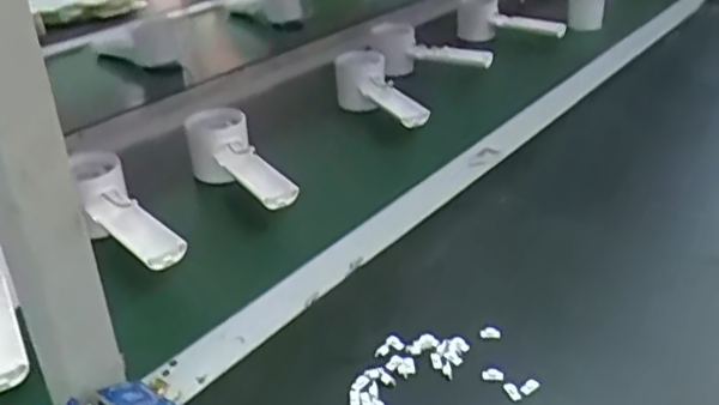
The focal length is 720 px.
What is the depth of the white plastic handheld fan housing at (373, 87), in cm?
79.8
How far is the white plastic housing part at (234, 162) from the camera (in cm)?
64.7
